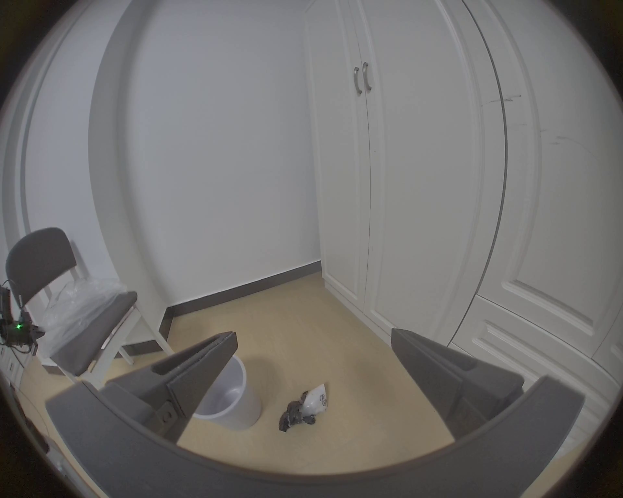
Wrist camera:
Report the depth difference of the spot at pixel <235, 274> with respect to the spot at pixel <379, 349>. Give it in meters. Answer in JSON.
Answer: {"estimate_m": 0.361}
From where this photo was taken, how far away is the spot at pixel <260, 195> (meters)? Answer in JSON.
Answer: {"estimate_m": 0.938}
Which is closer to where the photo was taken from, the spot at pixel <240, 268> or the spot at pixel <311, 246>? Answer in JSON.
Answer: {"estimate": "spot at pixel <240, 268>"}
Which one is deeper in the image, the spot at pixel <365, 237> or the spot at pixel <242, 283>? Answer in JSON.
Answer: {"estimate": "spot at pixel <242, 283>"}
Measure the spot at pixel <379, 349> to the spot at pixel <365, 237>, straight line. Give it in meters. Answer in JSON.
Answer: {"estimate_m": 0.513}
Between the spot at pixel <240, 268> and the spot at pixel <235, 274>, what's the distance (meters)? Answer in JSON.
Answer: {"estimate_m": 0.054}
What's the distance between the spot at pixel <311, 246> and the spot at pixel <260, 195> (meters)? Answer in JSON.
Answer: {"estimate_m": 0.513}
